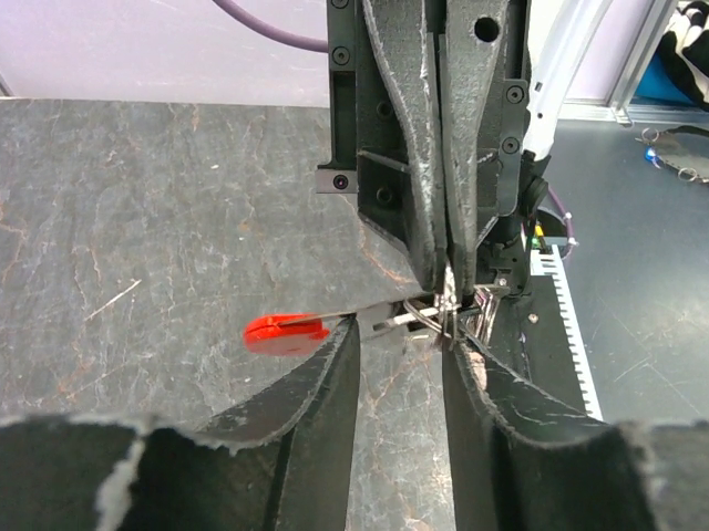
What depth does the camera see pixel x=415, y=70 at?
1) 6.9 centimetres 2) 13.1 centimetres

2

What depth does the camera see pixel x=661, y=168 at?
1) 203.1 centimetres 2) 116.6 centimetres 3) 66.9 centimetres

3

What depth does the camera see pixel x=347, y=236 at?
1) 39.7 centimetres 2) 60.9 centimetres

2

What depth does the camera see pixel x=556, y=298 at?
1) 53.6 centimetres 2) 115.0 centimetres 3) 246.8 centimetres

1

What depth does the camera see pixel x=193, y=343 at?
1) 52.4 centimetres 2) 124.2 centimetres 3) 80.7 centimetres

1

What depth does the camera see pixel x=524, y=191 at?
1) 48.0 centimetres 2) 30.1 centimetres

1

